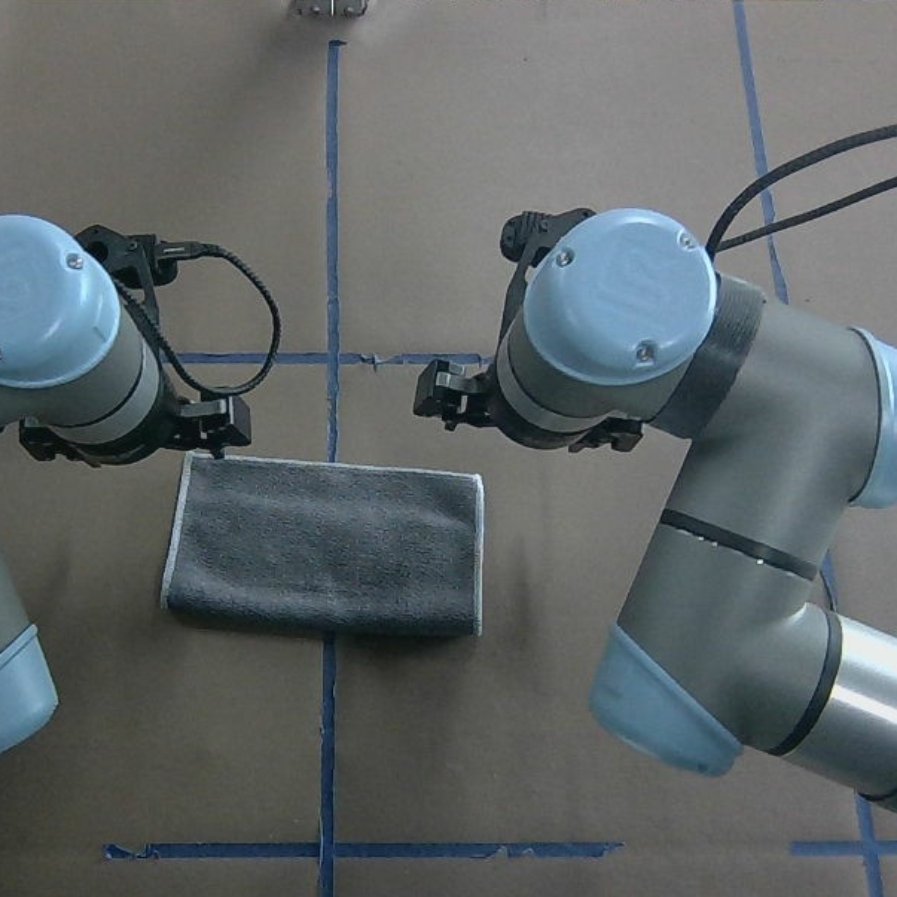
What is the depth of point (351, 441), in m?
0.869
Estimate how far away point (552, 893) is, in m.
0.745
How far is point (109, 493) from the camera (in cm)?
85.5
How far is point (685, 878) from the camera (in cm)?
75.6
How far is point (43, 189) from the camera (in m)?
0.956
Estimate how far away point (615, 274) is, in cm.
45.0
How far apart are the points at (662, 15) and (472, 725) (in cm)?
72.6
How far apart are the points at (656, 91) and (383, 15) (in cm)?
27.7
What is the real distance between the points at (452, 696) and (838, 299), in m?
0.500
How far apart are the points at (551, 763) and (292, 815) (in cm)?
19.8
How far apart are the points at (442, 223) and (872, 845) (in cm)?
61.1
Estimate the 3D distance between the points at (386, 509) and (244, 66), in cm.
48.1
